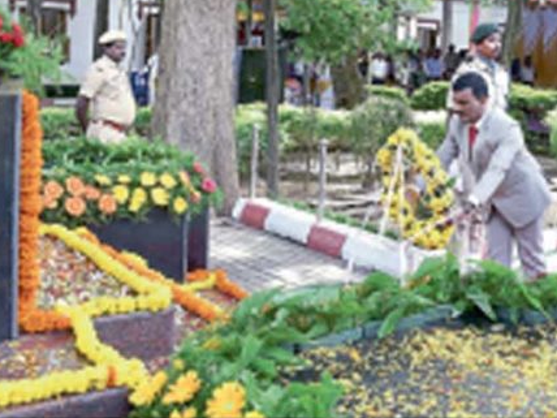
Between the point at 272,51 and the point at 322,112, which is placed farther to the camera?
the point at 322,112

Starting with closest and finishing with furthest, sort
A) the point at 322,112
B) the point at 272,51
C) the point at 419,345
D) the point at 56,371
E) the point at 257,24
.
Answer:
the point at 419,345 → the point at 56,371 → the point at 272,51 → the point at 322,112 → the point at 257,24

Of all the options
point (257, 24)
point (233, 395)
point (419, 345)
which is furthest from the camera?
point (257, 24)

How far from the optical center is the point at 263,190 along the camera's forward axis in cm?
1344

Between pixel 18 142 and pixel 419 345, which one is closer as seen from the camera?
pixel 419 345

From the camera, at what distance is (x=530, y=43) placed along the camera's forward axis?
83.1 ft

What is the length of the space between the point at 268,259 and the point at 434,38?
77.7 feet

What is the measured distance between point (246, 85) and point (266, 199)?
268 inches

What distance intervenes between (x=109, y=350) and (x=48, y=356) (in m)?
0.26

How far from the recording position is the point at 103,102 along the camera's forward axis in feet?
29.3

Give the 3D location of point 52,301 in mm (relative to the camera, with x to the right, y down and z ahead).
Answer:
(-1069, 438, 5435)

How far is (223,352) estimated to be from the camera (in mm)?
2757

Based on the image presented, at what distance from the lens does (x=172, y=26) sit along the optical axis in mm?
10281

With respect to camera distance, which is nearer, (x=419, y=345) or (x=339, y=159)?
(x=419, y=345)

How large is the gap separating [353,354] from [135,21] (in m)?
25.7

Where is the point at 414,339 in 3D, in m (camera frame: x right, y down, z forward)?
(0.38, 0.36, 3.19)

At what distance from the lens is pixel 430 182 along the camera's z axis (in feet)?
27.8

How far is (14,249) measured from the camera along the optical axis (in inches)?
191

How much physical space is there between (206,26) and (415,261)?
3.18m

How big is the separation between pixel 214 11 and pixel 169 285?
13.8 feet

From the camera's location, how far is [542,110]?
17975 millimetres

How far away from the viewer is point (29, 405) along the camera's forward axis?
4186 mm

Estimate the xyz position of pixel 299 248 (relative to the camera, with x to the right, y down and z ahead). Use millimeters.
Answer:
(183, 332, 9718)
